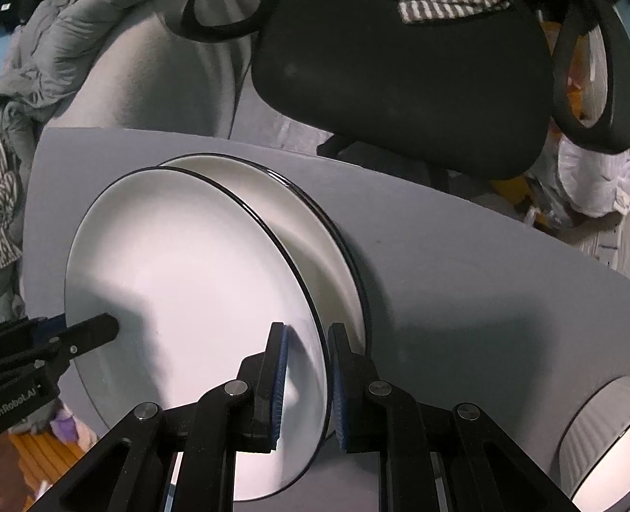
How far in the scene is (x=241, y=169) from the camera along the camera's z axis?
0.135 m

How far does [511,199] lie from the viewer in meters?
0.595

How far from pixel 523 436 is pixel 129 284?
27.6cm

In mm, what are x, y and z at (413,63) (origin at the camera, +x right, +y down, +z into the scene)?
(141, -271, 332)

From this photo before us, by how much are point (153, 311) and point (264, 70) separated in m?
0.409

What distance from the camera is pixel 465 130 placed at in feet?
1.072

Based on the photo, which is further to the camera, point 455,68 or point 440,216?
point 455,68

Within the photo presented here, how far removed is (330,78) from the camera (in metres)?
0.365

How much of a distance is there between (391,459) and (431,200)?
0.403ft

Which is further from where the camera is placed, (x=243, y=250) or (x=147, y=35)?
(x=147, y=35)

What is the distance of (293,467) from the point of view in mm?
105

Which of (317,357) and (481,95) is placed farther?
(481,95)

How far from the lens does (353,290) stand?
0.126m

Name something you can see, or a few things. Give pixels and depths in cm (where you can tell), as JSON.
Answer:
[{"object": "black office chair", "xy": [402, 71], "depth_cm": 33.8}, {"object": "white ribbed bowl", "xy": [621, 446]}]

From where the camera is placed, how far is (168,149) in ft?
0.590

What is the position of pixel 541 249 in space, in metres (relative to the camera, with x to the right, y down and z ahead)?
(0.125, -0.004, 0.126)

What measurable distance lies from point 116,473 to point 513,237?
18.9cm

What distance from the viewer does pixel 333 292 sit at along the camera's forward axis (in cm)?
12.8
